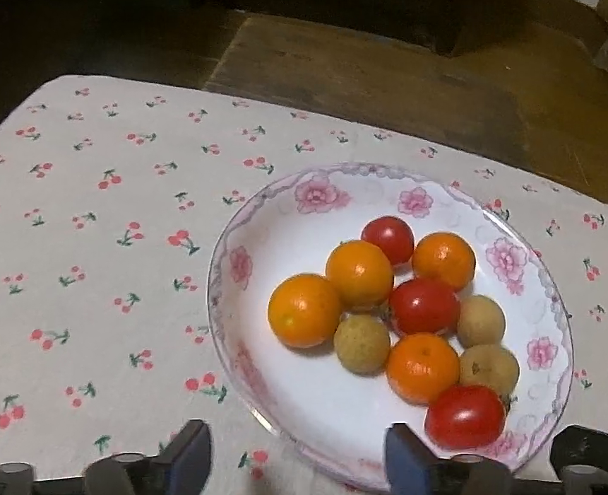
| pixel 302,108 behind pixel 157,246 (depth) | 12.0 cm. |
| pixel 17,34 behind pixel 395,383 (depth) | 16.0 cm. |
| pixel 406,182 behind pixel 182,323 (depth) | 5.0 cm. |
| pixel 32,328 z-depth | 23.5 cm. |
